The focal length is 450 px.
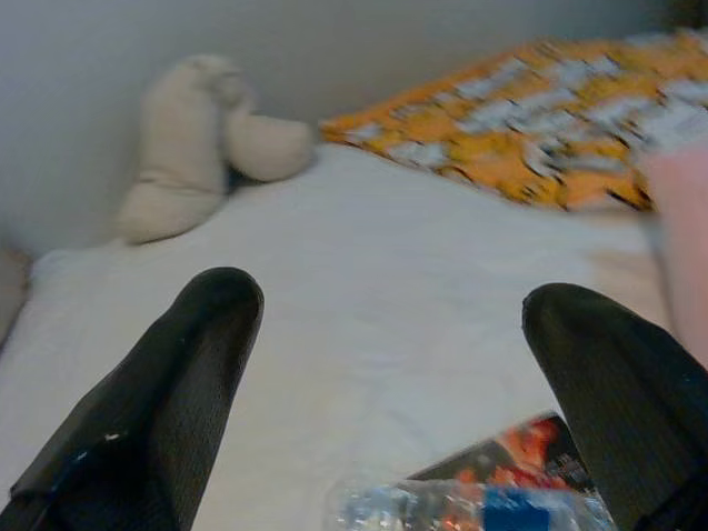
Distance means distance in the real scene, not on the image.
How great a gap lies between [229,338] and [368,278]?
0.52 metres

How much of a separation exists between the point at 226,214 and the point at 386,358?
1.899 ft

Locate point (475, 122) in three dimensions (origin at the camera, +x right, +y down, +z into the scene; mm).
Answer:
(247, -291, 922)

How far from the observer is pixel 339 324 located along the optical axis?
1.788ft

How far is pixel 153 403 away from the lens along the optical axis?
61 millimetres

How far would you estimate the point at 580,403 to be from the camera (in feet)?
0.28

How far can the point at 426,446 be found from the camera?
1.215ft

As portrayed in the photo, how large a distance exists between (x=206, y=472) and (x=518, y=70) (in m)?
1.26

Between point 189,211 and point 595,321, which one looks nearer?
point 595,321

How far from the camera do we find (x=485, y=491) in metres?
0.27

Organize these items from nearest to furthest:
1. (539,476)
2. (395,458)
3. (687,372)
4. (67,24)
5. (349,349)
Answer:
(687,372)
(539,476)
(395,458)
(349,349)
(67,24)

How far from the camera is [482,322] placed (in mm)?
478

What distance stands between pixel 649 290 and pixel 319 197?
579mm

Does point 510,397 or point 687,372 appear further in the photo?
point 510,397

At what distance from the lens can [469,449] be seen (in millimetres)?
347

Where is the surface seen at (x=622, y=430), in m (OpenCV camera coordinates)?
(0.043, 0.026, 0.071)

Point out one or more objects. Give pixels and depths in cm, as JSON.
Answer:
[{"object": "book", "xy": [520, 454], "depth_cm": 32.7}]

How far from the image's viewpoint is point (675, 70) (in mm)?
843
